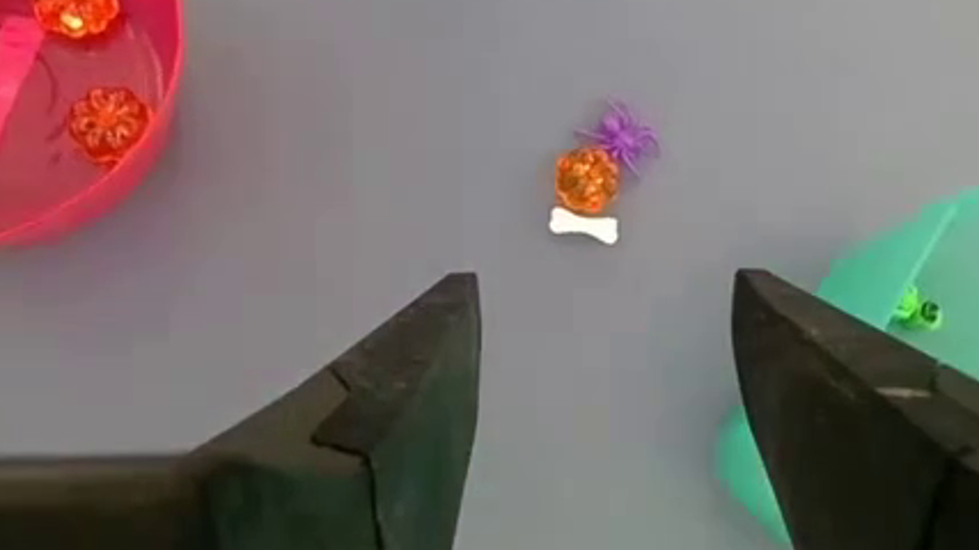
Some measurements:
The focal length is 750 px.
If y coordinates were measured upward from the bottom edge of the photo, which of the purple spider at [620, 136] or the white bone at [569, 225] would have the larger y? The purple spider
To drag a selection box from the center of the white bone at [569, 225] to the center of the purple spider at [620, 136] in top-origin pixel coordinates, would the y displacement be negative or positive? Negative
